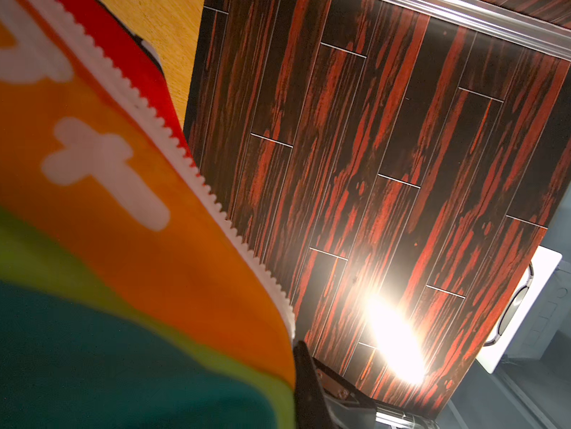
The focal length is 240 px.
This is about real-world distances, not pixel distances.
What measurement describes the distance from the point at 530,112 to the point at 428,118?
0.234 meters

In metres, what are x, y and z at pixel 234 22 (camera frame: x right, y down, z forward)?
(-0.118, -0.417, 0.569)

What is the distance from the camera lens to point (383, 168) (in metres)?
0.604

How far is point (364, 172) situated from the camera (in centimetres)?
60.9

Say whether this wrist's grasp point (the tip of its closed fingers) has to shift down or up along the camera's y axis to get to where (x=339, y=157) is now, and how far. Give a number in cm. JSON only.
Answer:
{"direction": "up", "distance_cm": 18.6}

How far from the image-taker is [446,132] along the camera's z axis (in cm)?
58.0

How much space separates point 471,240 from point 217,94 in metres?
0.737

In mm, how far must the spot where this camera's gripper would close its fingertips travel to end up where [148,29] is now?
490

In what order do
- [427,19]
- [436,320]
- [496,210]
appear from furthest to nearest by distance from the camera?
[436,320], [496,210], [427,19]

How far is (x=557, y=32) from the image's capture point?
50.7 centimetres

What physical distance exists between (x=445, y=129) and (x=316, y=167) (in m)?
0.317

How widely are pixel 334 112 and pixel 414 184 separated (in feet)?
0.853

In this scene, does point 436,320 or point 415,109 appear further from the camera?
point 436,320

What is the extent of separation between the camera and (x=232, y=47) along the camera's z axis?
0.579 m

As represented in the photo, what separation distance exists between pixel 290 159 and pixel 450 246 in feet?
1.545

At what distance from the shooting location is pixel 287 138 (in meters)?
0.607

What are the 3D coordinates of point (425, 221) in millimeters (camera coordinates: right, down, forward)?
(363, 18, 622)

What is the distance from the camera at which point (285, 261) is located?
67.7cm

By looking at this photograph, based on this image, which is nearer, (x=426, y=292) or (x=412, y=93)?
(x=412, y=93)

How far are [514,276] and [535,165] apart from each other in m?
0.271

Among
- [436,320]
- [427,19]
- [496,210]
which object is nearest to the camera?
[427,19]

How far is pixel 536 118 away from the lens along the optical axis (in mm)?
565

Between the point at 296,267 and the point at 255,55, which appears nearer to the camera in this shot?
the point at 255,55

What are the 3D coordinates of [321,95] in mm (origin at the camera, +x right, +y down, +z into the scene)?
(88, -266, 584)

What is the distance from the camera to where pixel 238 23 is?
56.9 cm

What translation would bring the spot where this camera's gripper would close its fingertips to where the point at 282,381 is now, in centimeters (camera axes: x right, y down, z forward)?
(-0.1, -0.8, -2.5)

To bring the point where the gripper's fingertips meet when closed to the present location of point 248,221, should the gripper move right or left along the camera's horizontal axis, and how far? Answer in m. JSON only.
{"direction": "left", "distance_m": 0.101}
